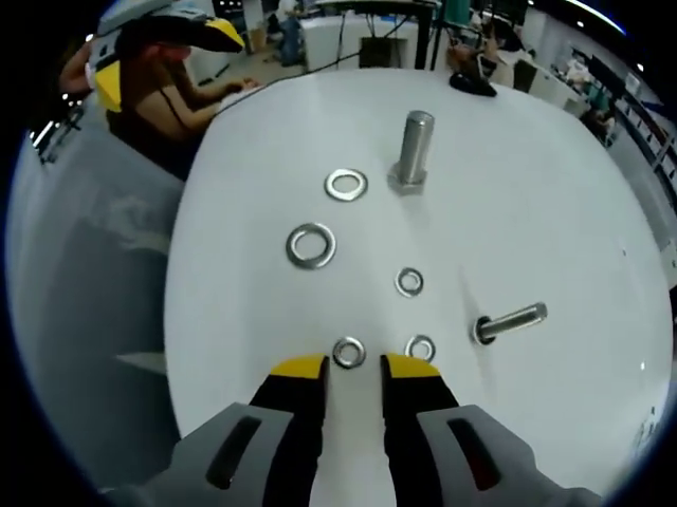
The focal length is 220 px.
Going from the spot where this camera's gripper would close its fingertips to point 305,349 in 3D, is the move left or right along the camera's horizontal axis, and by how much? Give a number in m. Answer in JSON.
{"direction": "left", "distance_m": 0.029}

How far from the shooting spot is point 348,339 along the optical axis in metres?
0.128

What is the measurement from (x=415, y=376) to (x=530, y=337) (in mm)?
116

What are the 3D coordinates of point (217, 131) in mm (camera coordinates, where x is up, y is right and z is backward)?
(180, -183, -243)

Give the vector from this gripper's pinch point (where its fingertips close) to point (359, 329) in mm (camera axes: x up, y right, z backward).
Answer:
(19, 4, -5)

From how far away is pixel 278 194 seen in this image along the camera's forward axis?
0.587 ft

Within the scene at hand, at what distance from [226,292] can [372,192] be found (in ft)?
0.444

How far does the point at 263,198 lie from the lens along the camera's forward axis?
0.585ft

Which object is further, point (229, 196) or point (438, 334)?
point (229, 196)

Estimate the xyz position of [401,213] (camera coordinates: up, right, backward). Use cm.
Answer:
(3.3, 4.2, -16.5)

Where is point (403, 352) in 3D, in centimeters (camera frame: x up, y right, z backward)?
(-5.7, 3.4, -12.3)

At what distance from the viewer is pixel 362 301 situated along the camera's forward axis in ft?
0.453

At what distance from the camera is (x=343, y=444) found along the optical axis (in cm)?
9.9

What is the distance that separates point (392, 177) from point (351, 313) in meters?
0.119

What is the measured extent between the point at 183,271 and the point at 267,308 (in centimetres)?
8.8

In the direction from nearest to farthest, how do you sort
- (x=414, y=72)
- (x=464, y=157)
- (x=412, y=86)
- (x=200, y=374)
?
(x=200, y=374), (x=464, y=157), (x=412, y=86), (x=414, y=72)

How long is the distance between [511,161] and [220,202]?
12.69 inches

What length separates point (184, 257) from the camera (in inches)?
6.21

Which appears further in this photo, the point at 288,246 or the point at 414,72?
the point at 414,72

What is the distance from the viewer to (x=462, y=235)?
155mm

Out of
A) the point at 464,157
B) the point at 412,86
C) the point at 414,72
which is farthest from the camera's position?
the point at 414,72

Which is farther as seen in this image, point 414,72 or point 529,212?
point 414,72

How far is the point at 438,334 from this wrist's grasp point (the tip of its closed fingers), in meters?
0.055

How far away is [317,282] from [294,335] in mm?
37

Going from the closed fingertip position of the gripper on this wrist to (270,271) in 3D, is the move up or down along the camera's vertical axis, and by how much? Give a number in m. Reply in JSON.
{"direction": "up", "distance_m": 0.052}

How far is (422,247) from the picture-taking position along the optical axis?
0.499ft

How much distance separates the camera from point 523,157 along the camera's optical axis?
20.2cm
